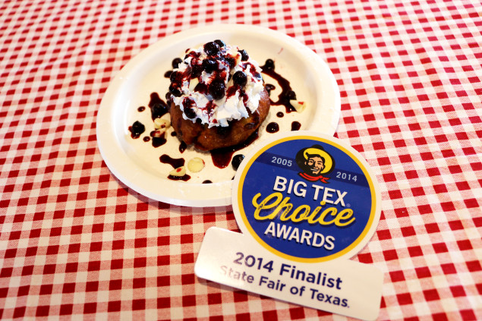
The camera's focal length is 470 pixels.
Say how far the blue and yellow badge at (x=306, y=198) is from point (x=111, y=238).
16.5 cm
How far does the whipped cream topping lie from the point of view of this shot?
40.5 cm
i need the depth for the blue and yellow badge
37.8 cm
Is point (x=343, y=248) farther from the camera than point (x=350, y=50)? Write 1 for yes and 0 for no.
0
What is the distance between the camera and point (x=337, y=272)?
34.8 cm
